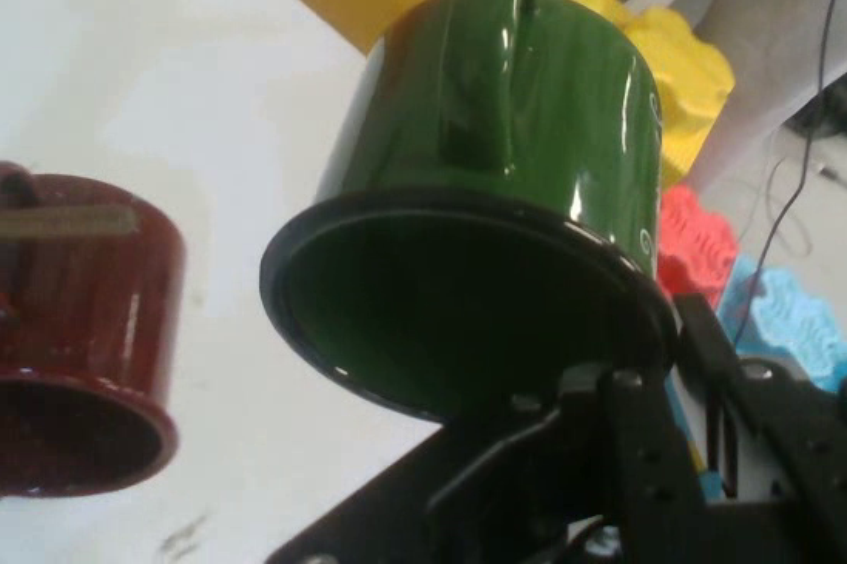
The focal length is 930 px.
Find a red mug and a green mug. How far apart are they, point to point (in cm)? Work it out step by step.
Red mug: at (90, 256), depth ≈ 32.6 cm
Green mug: at (449, 177), depth ≈ 15.5 cm
Difference across the image ≈ 13.4 cm
Depth difference = 32.6 - 15.5 = 17.1 cm
Total distance = sqrt(difference across the image^2 + depth difference^2) = sqrt(13.4^2 + 17.1^2) = 21.7 cm
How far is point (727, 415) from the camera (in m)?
0.138
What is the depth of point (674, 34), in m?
0.909
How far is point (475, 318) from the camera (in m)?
0.221
